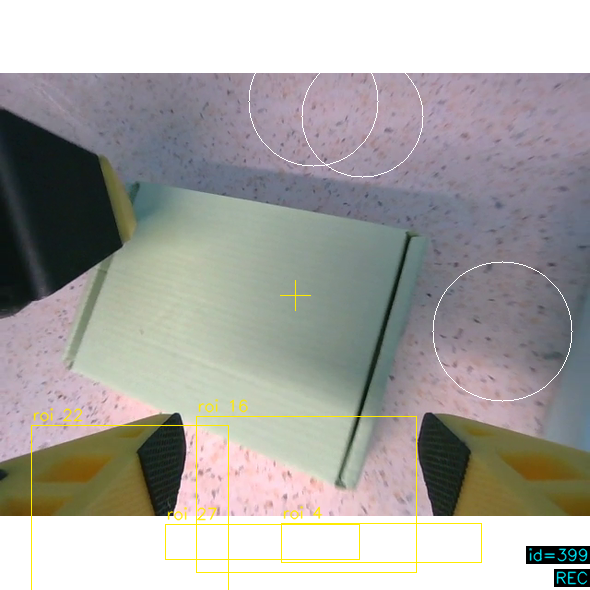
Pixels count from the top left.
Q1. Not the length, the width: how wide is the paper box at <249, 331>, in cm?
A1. approx. 10.2 cm

